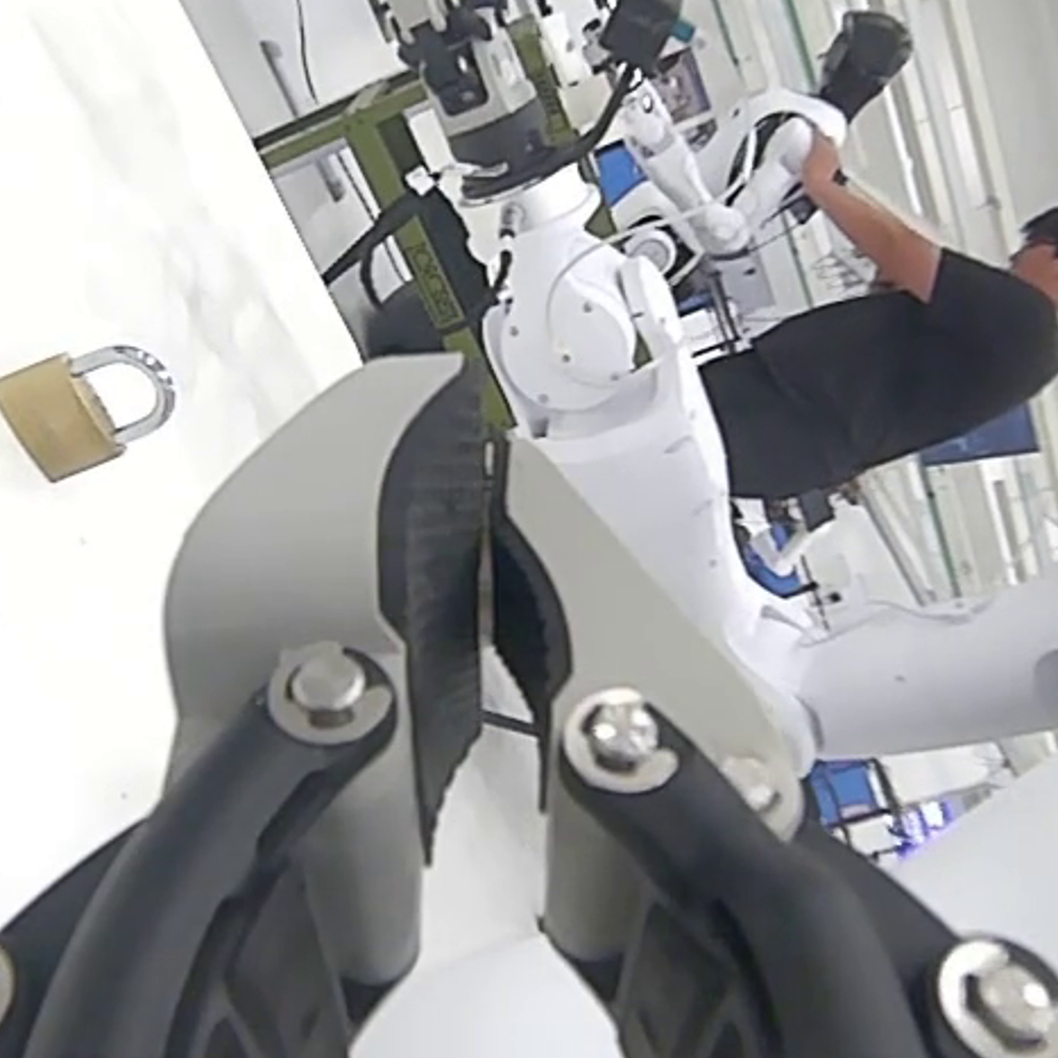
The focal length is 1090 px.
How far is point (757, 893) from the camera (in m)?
0.076
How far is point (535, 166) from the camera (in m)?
0.578
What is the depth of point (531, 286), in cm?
60.2
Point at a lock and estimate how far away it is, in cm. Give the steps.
Position in the image: (53, 404)
Opposite edges: (71, 359), (110, 460)
Size in the image = √((110 - 71)² + (460 - 359)²) = 108 px
True size ≈ 4.1 cm
Distance from the camera = focal length × true size / size in the image = 1090 × 4.1 / 108 = 41.4 cm
